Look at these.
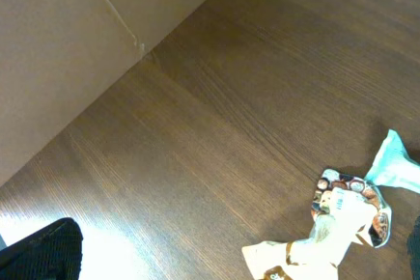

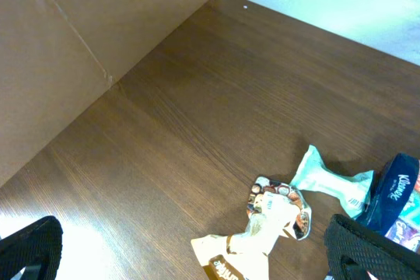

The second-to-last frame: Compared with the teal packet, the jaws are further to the left in the image.
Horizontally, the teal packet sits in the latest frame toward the right.
